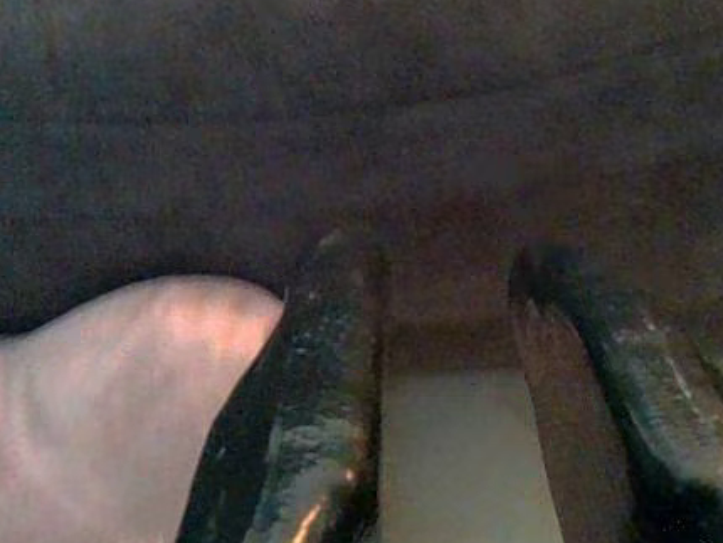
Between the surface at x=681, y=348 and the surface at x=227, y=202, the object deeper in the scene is the surface at x=227, y=202.
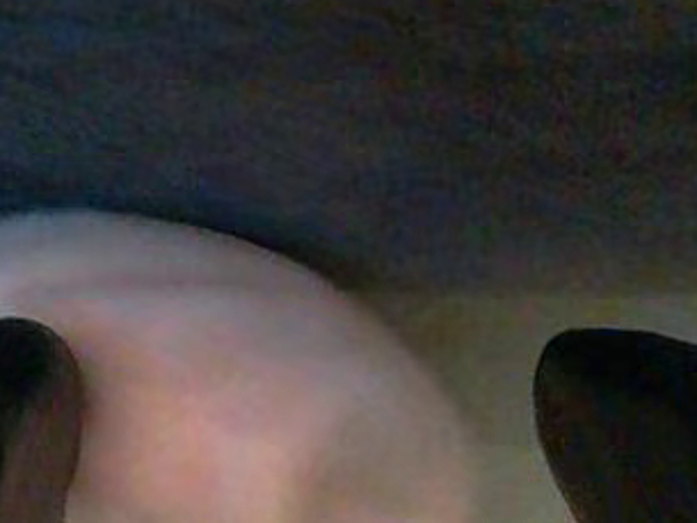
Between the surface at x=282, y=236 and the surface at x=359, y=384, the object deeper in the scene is the surface at x=282, y=236.
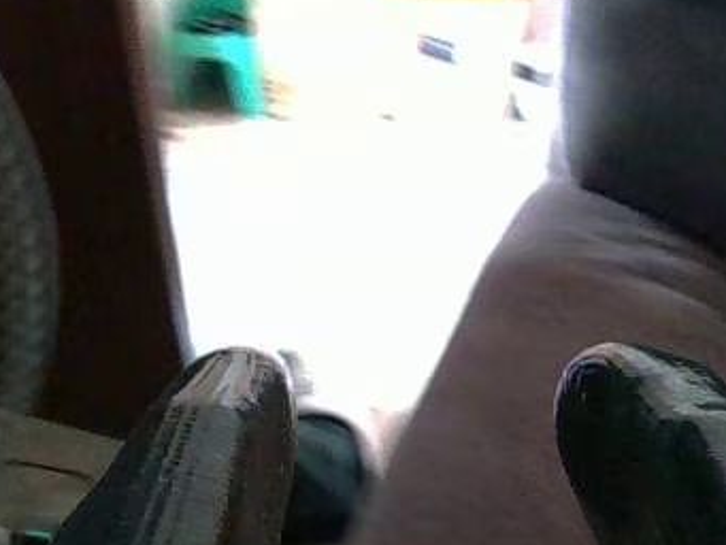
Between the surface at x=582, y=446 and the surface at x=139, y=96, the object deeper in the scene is the surface at x=139, y=96.
